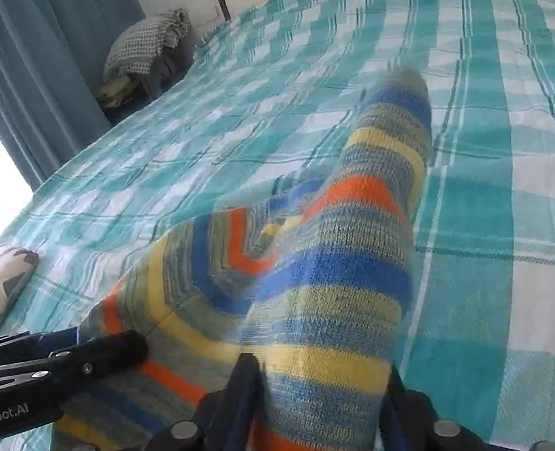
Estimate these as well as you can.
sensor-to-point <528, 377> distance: 16.0 centimeters
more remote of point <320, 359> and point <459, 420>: point <459, 420>
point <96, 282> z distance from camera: 43.3 centimeters
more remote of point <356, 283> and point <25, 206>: point <25, 206>
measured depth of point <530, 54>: 57.3 centimeters
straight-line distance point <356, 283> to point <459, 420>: 14.6 centimeters
